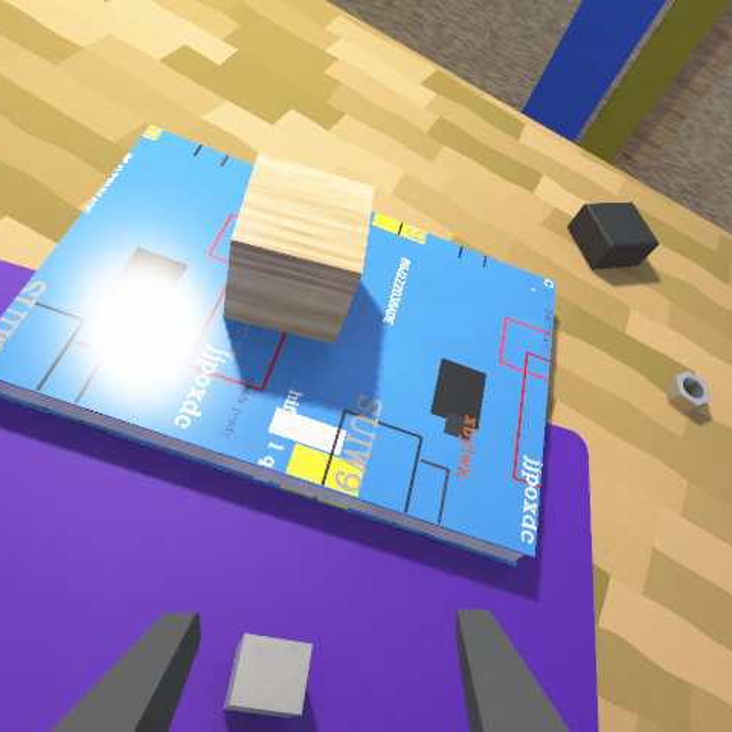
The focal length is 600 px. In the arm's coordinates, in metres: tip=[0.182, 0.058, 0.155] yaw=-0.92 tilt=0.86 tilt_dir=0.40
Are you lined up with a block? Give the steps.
Block: pixel (269, 676)
Where the gripper would land if lowered straight down: (266, 671)
Gap right in the image ≈ 0.002 m
Gap up in the image ≈ -0.001 m
Image right, in the arm's axes = (cos(yaw), sin(yaw)) = (cos(-0.92), sin(-0.92)) = (0.606, -0.796)
Image up, in the arm's axes = (-sin(yaw), cos(yaw)) = (0.796, 0.606)
Move = gap right * image right + gap up * image up = 0.002 * (0.606, -0.796) + (-0.001) * (0.796, 0.606) = (0.000, -0.002) m
New position = tip + move = (0.182, 0.058) + (0.000, -0.002) = (0.182, 0.056) m
Distance to move = sqrt(0.000^2 + (-0.002)^2) = 0.002 m
Lined up (within 0.02 m)? 0.002 < 0.02, so yes
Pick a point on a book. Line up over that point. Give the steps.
Book: pixel (281, 403)
Where the gripper would land if lowered straight down: (266, 671)
Gap right in the image ≈ -0.001 m
Gap up in the image ≈ 0.098 m
Image right, in the arm's axes = (cos(yaw), sin(yaw)) = (cos(-0.92), sin(-0.92)) = (0.606, -0.796)
Image up, in the arm's axes = (-sin(yaw), cos(yaw)) = (0.796, 0.606)
Move = gap right * image right + gap up * image up = -0.001 * (0.606, -0.796) + 0.098 * (0.796, 0.606) = (0.077, 0.060) m
New position = tip + move = (0.182, 0.058) + (0.077, 0.060) = (0.259, 0.118) m
Distance to move = sqrt(0.077^2 + 0.060^2) = 0.098 m
Already lined up (within 0.02 m)? 0.098 >= 0.02, so no
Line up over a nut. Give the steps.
Nut: pixel (687, 392)
Where the gripper would land if lowered straight down: (266, 671)
Gap right in the image ≈ 0.214 m
Gap up in the image ≈ 0.140 m
Image right, in the arm's axes = (cos(yaw), sin(yaw)) = (cos(-0.92), sin(-0.92)) = (0.606, -0.796)
Image up, in the arm's axes = (-sin(yaw), cos(yaw)) = (0.796, 0.606)
Move = gap right * image right + gap up * image up = 0.214 * (0.606, -0.796) + 0.140 * (0.796, 0.606) = (0.241, -0.086) m
New position = tip + move = (0.182, 0.058) + (0.241, -0.086) = (0.423, -0.028) m
Distance to move = sqrt(0.241^2 + (-0.086)^2) = 0.256 m
Already lined up (within 0.02 m)? 0.256 >= 0.02, so no
